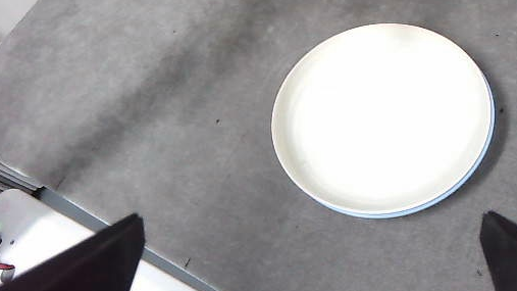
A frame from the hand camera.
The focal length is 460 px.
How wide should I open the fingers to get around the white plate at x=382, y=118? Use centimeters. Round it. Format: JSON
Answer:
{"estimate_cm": 20}
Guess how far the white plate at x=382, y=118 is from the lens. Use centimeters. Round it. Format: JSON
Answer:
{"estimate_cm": 45}
